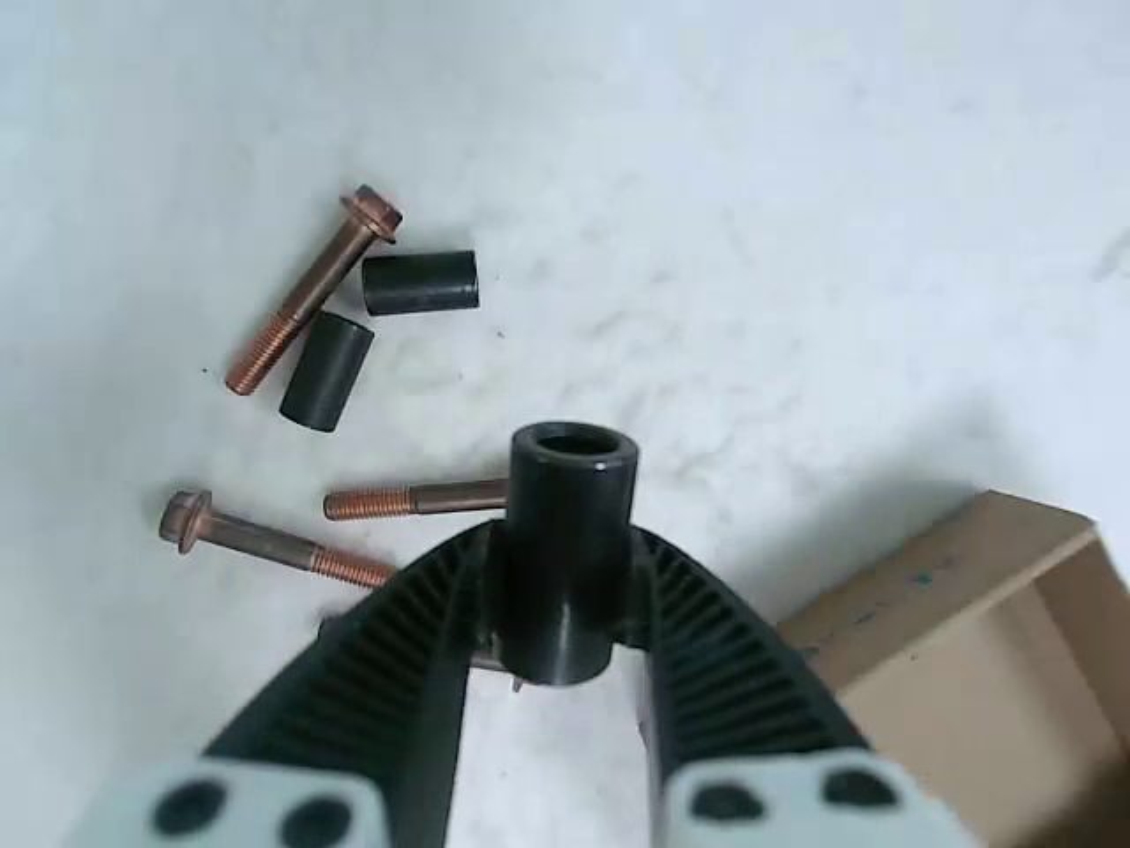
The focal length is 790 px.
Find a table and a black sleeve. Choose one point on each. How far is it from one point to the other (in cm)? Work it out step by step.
Table: at (760, 212), depth: about 26.0 cm
Black sleeve: at (571, 469), depth: about 11.9 cm
Offset in the image plane: about 9.6 cm
Depth offset = 26.0 - 11.9 = 14.1 cm
Straight-line distance = sqrt(offset in the image plane^2 + depth offset^2) = sqrt(9.6^2 + 14.1^2) = 17.1 cm
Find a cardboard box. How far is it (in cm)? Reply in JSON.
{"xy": [989, 654], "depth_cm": 28.8}
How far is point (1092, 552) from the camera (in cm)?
24.4
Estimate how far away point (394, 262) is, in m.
0.236
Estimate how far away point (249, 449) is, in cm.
25.2
